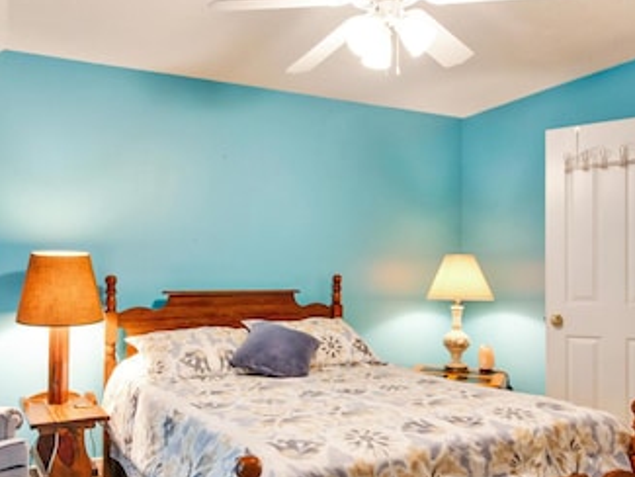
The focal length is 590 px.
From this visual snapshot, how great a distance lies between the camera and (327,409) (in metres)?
2.27

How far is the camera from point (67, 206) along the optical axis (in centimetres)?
342

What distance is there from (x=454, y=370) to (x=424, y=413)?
192 centimetres

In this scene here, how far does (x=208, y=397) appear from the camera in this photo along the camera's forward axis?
8.19 feet

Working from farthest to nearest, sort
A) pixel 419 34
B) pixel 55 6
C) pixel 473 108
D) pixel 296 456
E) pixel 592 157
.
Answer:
pixel 473 108 > pixel 592 157 > pixel 55 6 > pixel 419 34 > pixel 296 456

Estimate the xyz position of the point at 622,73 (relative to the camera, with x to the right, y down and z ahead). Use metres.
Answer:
(1.87, -1.00, 3.85)

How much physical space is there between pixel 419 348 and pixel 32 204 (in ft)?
9.78

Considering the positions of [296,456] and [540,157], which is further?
[540,157]

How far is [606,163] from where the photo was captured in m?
3.68

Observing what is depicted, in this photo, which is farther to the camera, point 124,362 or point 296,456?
point 124,362

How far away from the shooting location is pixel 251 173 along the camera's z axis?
4049 millimetres

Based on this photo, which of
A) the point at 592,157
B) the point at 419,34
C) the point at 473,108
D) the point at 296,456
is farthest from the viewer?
the point at 473,108

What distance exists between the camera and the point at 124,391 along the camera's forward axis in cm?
291

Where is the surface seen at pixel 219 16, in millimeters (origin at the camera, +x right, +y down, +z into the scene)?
(-496, -1095, 2984)

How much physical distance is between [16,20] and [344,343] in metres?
2.50

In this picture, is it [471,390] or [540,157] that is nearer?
[471,390]

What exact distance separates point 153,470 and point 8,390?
1.45 meters

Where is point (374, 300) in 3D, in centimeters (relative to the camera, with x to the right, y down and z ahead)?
(42, 48, 448)

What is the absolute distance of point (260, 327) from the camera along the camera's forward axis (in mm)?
3289

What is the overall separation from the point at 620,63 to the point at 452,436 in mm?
2967

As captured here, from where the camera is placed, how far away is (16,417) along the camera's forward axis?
2569 mm

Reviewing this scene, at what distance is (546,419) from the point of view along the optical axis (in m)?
2.09

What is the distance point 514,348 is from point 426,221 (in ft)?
3.88
